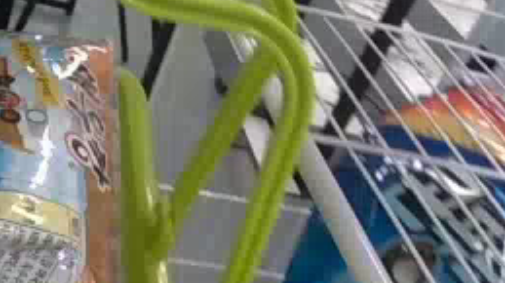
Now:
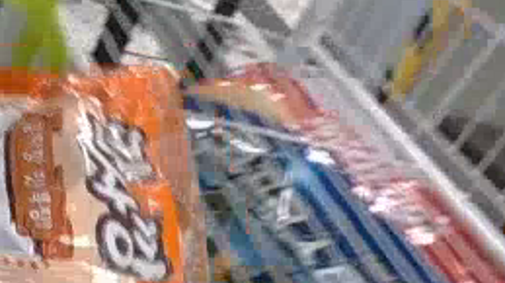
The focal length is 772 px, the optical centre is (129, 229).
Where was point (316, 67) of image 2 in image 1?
out of view
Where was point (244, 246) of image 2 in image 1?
out of view
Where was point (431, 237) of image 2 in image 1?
out of view
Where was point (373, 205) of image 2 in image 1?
out of view
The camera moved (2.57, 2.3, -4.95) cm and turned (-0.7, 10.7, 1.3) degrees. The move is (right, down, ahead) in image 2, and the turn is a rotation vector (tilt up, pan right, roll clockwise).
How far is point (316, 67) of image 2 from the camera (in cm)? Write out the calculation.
Same point in image 1: out of view, so can't triangulate
Depth by eye ≈ 63.2 cm
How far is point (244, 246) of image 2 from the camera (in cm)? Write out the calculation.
Same point in image 1: out of view, so can't triangulate
Depth by eye ≈ 50.1 cm
